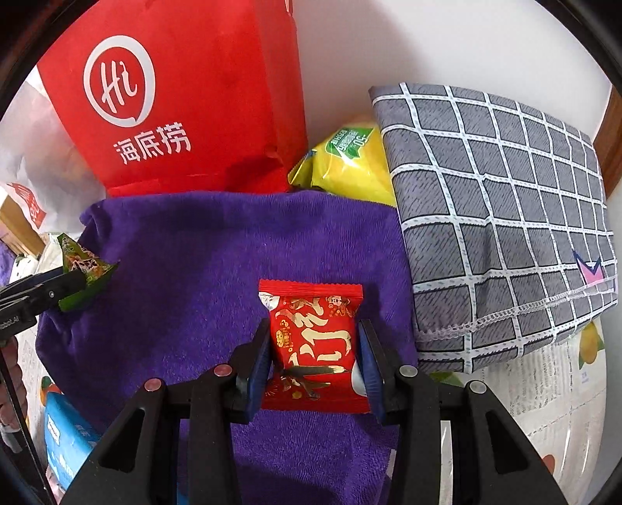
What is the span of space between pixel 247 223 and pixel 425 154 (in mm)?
145

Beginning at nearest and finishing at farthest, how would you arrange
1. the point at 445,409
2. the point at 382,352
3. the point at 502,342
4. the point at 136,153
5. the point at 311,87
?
the point at 445,409
the point at 382,352
the point at 502,342
the point at 136,153
the point at 311,87

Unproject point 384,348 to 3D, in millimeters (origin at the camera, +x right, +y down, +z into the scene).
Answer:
(28, 34, 91)

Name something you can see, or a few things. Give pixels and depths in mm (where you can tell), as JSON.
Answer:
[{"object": "yellow snack bag", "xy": [350, 163], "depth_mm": 169}, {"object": "red paper bag", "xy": [175, 97], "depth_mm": 108}, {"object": "grey checked cloth", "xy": [505, 217], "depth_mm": 138}, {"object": "purple towel", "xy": [214, 272], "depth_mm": 177}, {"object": "red snack packet", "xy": [315, 345], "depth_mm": 99}, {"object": "green snack packet", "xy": [83, 267]}]

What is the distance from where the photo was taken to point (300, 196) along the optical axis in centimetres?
16.8

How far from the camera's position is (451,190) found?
0.138 meters

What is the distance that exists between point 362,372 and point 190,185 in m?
0.192

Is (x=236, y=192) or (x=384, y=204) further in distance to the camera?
(x=236, y=192)

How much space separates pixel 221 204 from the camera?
17.7 cm

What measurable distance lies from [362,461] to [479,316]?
0.339 ft

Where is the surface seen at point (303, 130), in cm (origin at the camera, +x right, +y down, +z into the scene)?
(-1.2, -13.6, 21.6)

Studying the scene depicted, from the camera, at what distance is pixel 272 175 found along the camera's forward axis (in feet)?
0.573

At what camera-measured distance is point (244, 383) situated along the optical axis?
0.071 m

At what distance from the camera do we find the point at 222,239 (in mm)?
190

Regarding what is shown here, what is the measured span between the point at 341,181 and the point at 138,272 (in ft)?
0.651

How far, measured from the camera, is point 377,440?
0.090 meters

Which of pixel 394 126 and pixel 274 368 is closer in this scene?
pixel 274 368

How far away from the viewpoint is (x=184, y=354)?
0.144 metres
